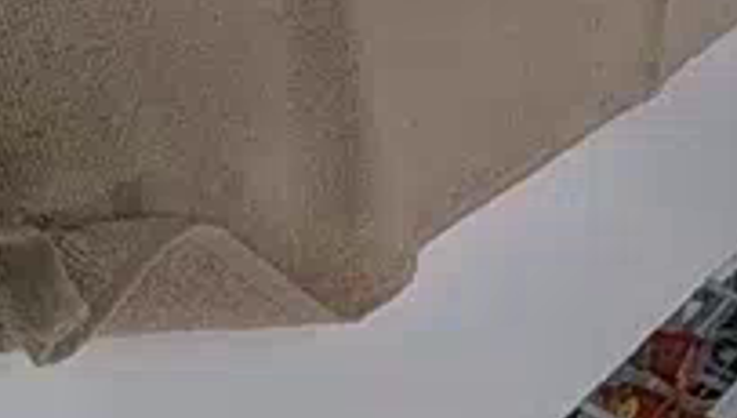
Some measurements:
Q1. Compute the depth of pixel (x=277, y=328) in camera coordinates. In centimetres, please. A rough figure will do.
A1. Approx. 31 centimeters

Q2. Distance from camera: which is greater, pixel (x=339, y=227) or pixel (x=491, y=183)?
A2. Pixel (x=491, y=183)

Q3. Let me know whether pixel (x=350, y=161) is farther from the camera than 14 centimeters.
A3. Yes

